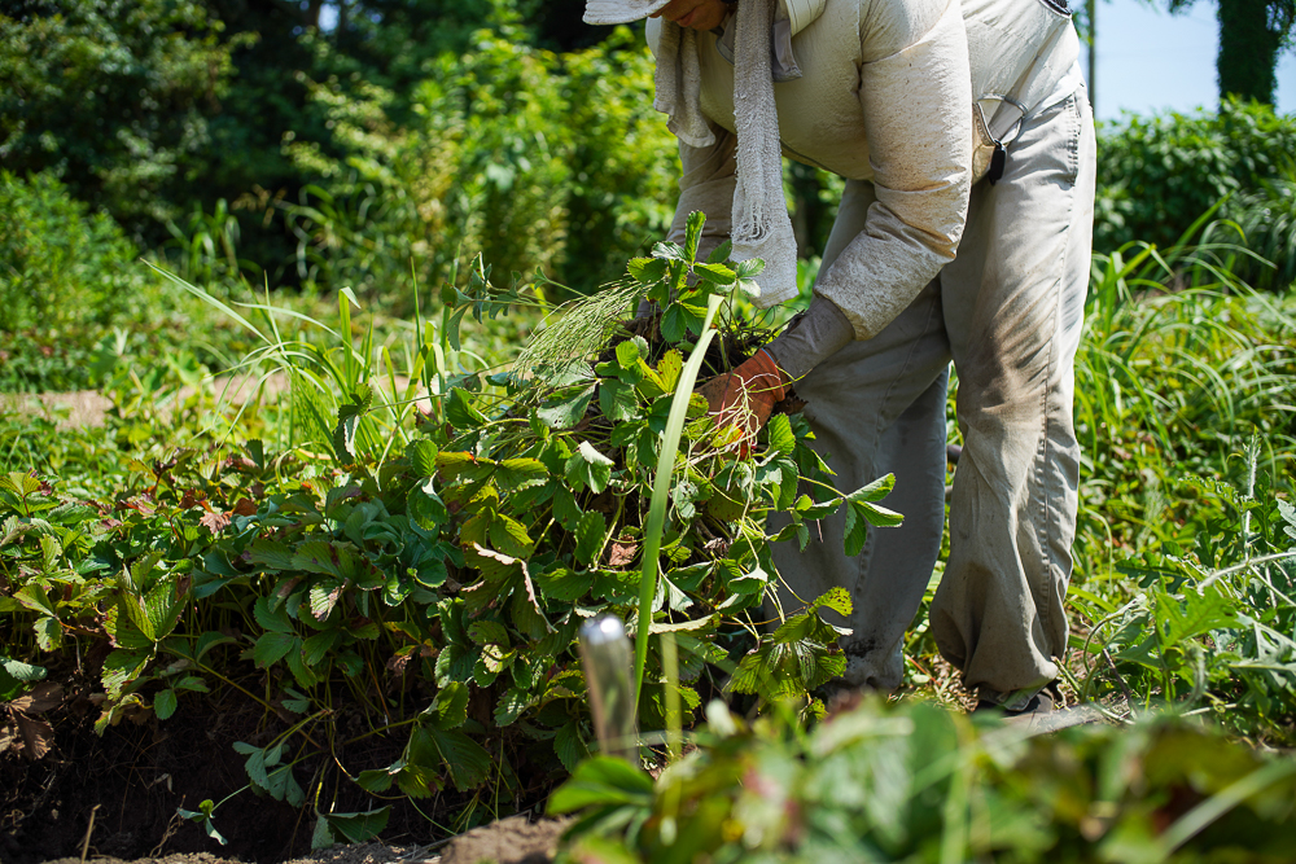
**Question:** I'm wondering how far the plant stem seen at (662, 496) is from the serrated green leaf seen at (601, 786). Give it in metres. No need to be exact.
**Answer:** 0.4 meters.

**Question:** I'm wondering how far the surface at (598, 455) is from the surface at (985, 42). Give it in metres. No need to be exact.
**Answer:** 1.0 meters.

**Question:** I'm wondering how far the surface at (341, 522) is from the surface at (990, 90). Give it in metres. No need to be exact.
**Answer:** 1.3 meters.

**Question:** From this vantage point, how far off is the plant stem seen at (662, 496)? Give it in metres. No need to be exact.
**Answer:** 1.2 meters.

